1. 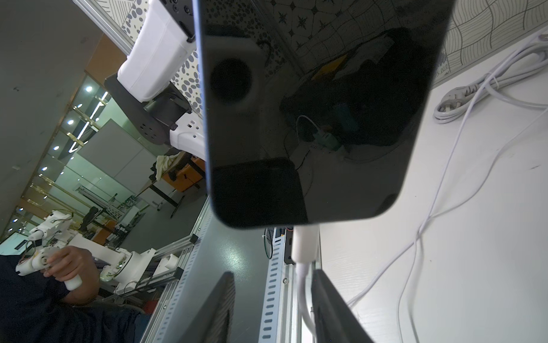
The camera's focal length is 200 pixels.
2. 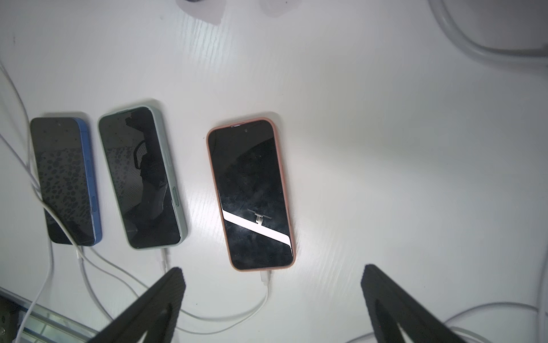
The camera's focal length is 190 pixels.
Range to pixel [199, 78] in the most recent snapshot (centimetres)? 20.4 centimeters
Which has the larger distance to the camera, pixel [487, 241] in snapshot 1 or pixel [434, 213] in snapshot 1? pixel [434, 213] in snapshot 1
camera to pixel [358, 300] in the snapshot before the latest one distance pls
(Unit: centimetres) 30.3 centimeters
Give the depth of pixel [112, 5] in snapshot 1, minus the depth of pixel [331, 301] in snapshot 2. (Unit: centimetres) 31.0 centimeters
